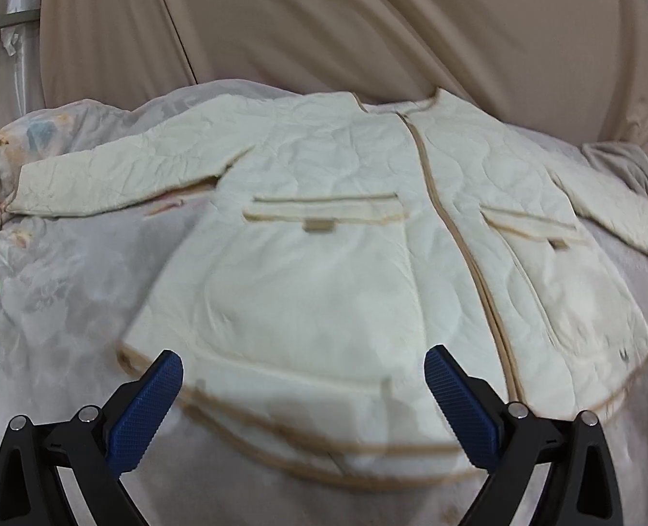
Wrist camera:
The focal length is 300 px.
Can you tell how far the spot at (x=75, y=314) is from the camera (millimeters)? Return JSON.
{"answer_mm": 195}

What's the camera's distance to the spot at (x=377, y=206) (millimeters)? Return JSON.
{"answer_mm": 288}

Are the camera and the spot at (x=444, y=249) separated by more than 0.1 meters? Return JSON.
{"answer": true}

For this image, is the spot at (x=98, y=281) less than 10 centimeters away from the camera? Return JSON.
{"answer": false}

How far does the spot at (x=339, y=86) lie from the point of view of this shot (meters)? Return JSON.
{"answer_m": 0.502}

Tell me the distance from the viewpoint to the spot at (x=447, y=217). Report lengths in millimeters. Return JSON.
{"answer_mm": 298}

